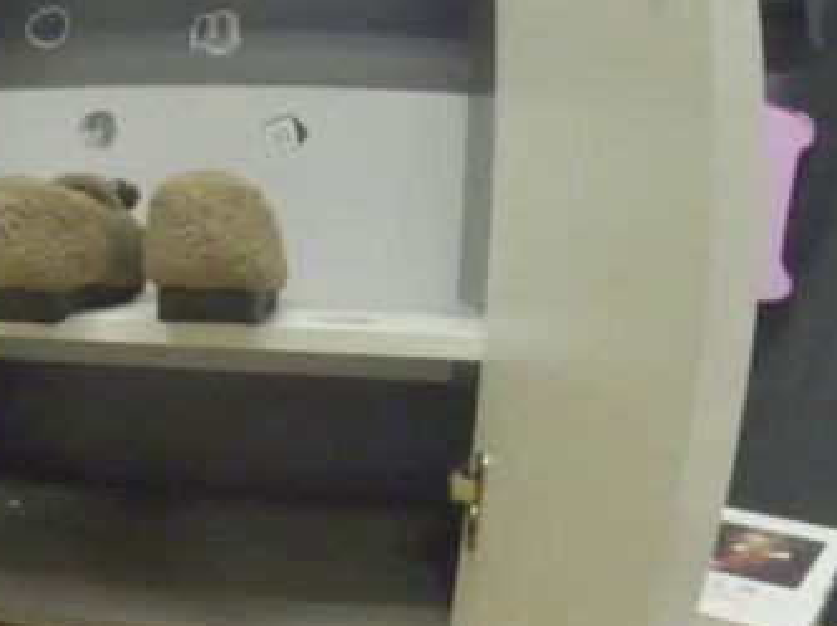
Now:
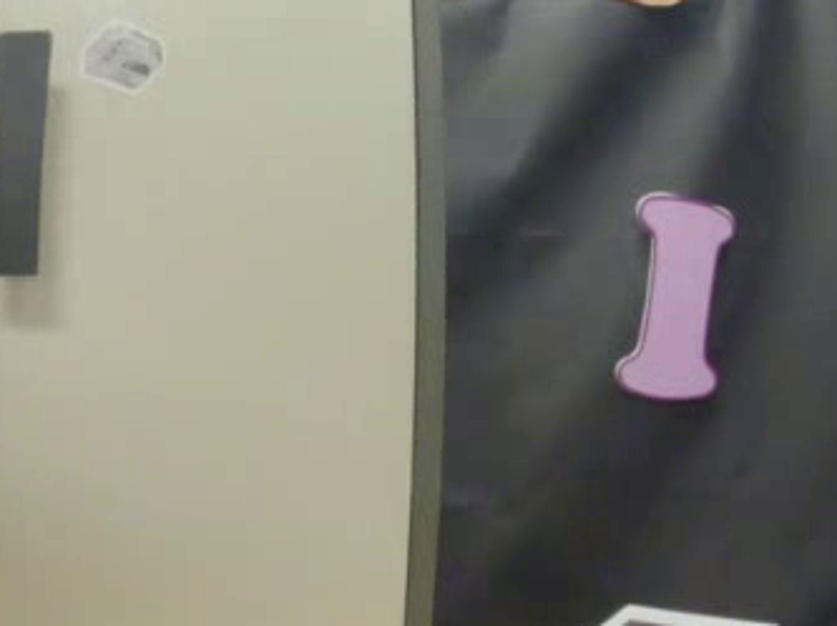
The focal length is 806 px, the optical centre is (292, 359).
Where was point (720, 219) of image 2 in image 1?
[801, 125]
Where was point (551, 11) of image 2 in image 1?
out of view
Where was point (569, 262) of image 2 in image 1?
hidden
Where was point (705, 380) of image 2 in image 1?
[781, 285]
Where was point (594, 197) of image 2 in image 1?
hidden
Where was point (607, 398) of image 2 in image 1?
hidden
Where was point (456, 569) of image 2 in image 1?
hidden
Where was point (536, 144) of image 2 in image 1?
hidden
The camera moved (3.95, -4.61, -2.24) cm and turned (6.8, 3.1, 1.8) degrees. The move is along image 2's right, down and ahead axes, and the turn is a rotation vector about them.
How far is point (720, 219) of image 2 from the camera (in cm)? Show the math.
In image 1: (801, 125)
Lens distortion: too large to triangulate
Depth ≈ 98.1 cm
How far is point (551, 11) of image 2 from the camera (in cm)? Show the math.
In image 1: out of view, so can't triangulate
Depth ≈ 100.9 cm
